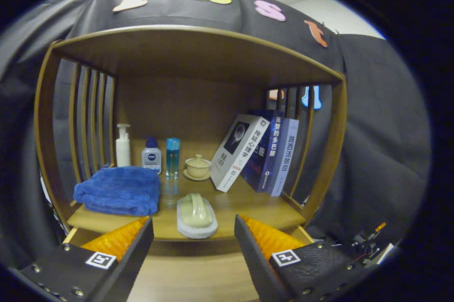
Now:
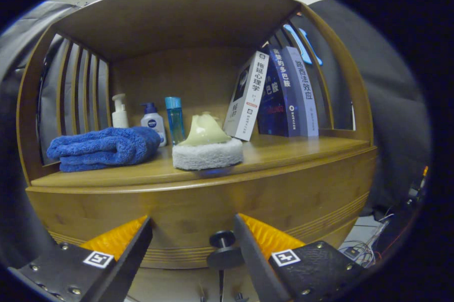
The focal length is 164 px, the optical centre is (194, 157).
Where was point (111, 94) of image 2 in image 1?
[114, 112]
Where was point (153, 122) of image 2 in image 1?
[153, 156]
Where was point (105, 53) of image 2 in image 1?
[111, 70]
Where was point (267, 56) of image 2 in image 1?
[267, 123]
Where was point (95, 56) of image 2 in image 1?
[102, 75]
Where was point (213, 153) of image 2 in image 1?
[201, 234]
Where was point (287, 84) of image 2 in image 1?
[272, 154]
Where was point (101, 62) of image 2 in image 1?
[108, 79]
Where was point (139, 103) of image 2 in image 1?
[141, 129]
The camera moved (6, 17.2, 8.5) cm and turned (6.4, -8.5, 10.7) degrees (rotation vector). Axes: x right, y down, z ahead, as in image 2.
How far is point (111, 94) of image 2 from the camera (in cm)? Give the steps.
Same point in image 1: (114, 112)
Lens distortion: too large to triangulate
Estimated depth ~ 45.0 cm
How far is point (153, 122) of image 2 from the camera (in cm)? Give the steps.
Same point in image 1: (153, 156)
Lens distortion: too large to triangulate
Estimated depth ~ 41.3 cm
